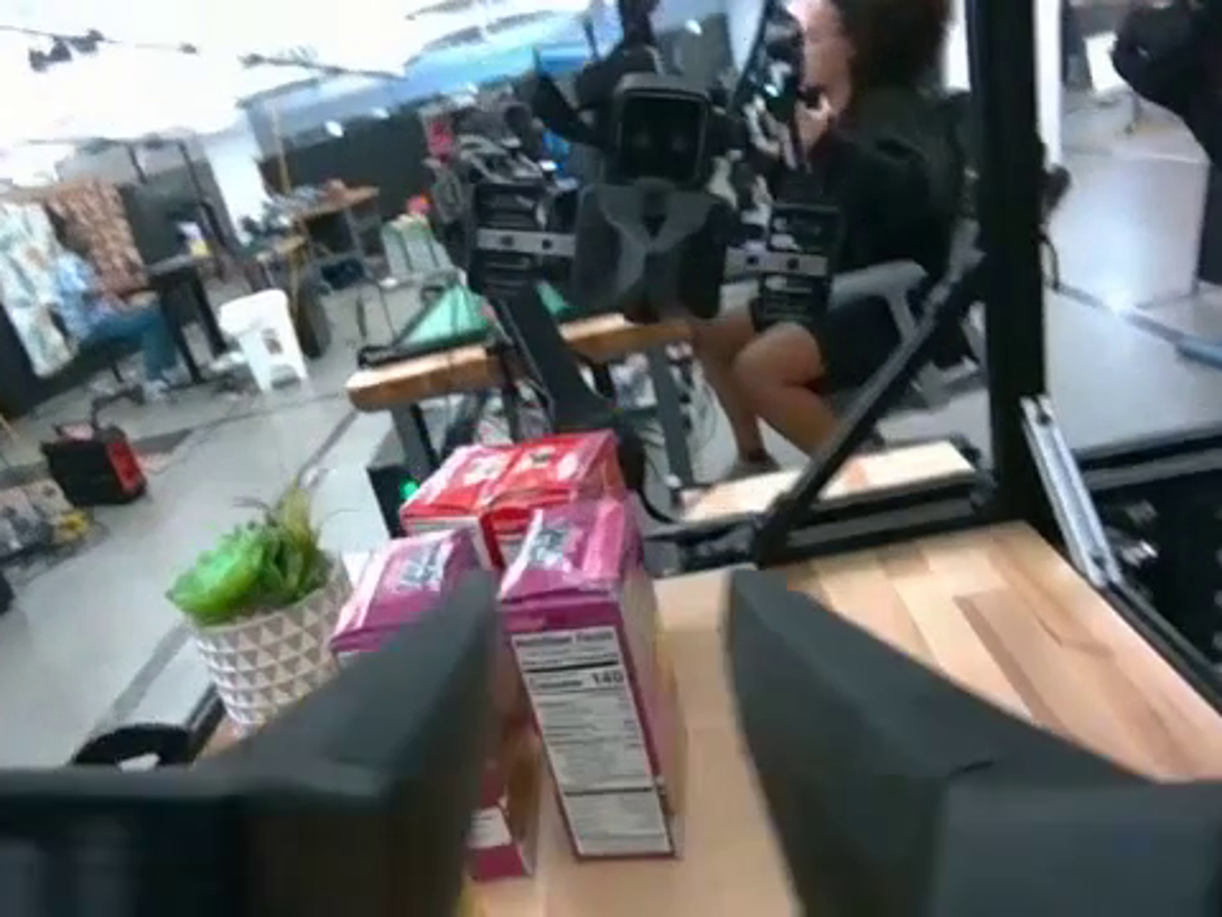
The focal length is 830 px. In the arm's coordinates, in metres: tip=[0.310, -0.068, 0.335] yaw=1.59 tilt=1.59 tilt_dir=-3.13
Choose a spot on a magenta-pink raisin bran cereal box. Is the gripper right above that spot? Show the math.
Magenta-pink raisin bran cereal box: pixel (579, 589)
Where the gripper would land: below the picture
Gap right in the picture ≈ -0.018 m
Gap up in the picture ≈ 0.152 m
Picture right, in the arm's axes = (cos(yaw), sin(yaw)) = (cos(1.59), sin(1.59)) = (-0.019, 1.000)
Picture up, in the arm's axes = (-sin(yaw), cos(yaw)) = (-1.000, -0.019)
Move = gap right × picture right + gap up × picture up = -0.018 × (-0.019, 1.000) + 0.152 × (-1.000, -0.019) = (-0.152, -0.021) m
Goal = tip + move = (0.310, -0.068) + (-0.152, -0.021) = (0.158, -0.089) m
Distance to move = √((-0.152)² + (-0.021)²) = 0.153 m
Lined up (within 0.02 m)? 0.153 ≥ 0.02, so no
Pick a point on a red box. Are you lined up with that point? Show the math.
Red box: pixel (561, 469)
Where the gripper would land: below the picture
Gap right in the picture ≈ -0.020 m
Gap up in the picture ≈ 0.256 m
Picture right, in the arm's axes = (cos(yaw), sin(yaw)) = (cos(1.59), sin(1.59)) = (-0.019, 1.000)
Picture up, in the arm's axes = (-sin(yaw), cos(yaw)) = (-1.000, -0.019)
Move = gap right × picture right + gap up × picture up = -0.020 × (-0.019, 1.000) + 0.256 × (-1.000, -0.019) = (-0.256, -0.025) m
Goal = tip + move = (0.310, -0.068) + (-0.256, -0.025) = (0.054, -0.093) m
Distance to move = √((-0.256)² + (-0.025)²) = 0.257 m
Lined up (within 0.02 m)? 0.257 ≥ 0.02, so no
